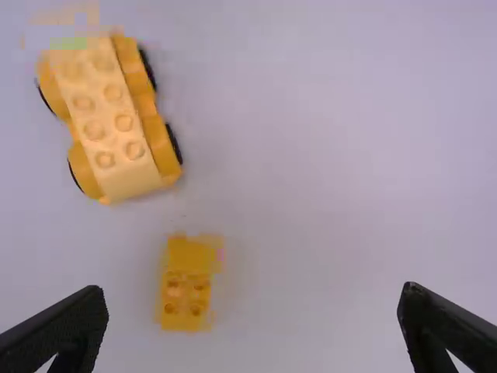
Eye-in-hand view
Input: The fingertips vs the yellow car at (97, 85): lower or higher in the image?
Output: Lower.
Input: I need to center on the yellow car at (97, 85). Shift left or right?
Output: Left.
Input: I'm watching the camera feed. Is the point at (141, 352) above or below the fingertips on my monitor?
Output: Below.
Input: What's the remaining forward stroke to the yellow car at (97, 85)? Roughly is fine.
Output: 10 cm.
